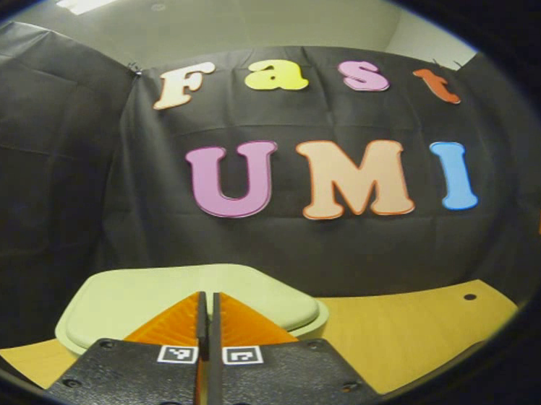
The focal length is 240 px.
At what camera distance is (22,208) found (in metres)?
0.384

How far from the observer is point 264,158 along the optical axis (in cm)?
71.4

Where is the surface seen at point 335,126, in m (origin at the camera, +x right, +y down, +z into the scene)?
(0.231, -0.282, 0.710)

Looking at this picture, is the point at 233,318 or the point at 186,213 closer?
the point at 233,318

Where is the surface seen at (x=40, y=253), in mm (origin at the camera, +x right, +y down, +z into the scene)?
(-734, 200, 443)

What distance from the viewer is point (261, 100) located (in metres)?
0.771

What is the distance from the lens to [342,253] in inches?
27.74

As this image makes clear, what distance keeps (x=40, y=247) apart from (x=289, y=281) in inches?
34.53

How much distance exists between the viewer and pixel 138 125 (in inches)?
32.71

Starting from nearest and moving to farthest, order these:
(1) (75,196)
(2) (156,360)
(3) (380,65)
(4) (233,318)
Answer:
(2) (156,360) → (4) (233,318) → (1) (75,196) → (3) (380,65)

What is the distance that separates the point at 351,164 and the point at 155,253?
32.13 inches

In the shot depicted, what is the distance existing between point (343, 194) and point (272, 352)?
654 millimetres

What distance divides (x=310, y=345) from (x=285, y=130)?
73.3 cm

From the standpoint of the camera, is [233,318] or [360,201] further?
[360,201]

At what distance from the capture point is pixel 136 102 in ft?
2.842

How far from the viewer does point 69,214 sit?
58.3cm

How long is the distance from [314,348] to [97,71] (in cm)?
122.3

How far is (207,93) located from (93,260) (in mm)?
925

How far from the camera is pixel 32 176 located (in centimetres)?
42.0

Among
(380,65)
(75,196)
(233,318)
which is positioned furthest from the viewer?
(380,65)

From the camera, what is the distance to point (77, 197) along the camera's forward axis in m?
0.621

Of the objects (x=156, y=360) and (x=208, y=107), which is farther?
(x=208, y=107)

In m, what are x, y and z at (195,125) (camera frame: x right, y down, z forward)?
(-0.268, -0.330, 0.779)
